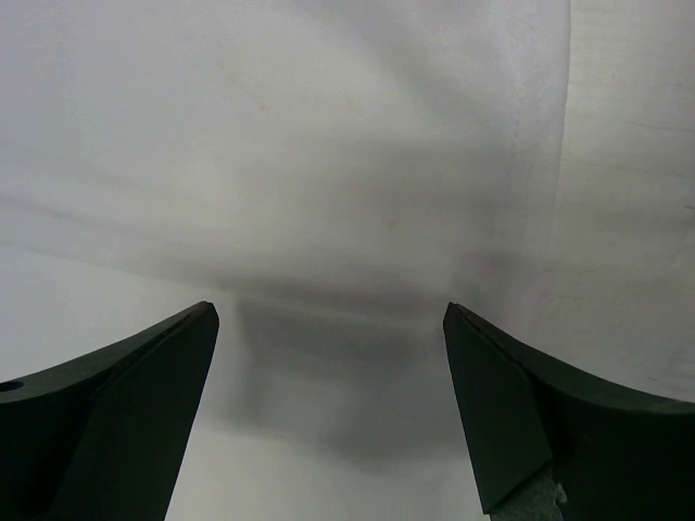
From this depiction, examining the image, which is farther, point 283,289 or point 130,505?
point 283,289

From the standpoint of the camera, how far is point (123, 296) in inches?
6.91

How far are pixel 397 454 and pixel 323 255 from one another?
0.093 m

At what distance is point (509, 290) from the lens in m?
0.155

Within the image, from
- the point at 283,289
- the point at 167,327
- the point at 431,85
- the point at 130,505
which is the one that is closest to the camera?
the point at 130,505

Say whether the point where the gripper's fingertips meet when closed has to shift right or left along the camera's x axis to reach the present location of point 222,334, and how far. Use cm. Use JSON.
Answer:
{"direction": "left", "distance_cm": 4.6}

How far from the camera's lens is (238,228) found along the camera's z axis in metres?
0.161

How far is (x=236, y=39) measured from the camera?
14.1cm

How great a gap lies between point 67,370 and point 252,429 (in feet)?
0.378

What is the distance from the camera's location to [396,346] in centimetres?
16.7

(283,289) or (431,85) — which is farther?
(283,289)

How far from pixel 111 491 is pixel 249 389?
0.098 m

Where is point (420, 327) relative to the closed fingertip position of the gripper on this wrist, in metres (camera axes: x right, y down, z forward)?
(0.034, 0.007, 0.014)

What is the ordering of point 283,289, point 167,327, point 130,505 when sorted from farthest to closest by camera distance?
point 283,289, point 167,327, point 130,505

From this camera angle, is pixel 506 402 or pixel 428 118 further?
pixel 428 118

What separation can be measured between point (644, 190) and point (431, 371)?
9.8cm

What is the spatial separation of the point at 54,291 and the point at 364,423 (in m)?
0.143

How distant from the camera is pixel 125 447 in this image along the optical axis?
0.292ft

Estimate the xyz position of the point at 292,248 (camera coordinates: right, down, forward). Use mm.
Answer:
(-21, -7, 160)

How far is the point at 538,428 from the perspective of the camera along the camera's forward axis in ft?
0.258

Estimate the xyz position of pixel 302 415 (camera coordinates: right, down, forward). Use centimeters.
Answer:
(-2.0, 6.4, 18.2)

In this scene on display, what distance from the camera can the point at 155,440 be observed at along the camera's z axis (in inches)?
4.06

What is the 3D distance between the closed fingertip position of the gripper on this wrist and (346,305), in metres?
0.017

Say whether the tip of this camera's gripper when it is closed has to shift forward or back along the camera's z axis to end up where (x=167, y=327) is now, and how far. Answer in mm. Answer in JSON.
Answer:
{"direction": "back", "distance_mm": 35}

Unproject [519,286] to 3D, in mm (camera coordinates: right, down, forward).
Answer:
(63, 7, 154)

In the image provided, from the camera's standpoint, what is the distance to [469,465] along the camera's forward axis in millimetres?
180

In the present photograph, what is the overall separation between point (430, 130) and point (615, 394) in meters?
0.099
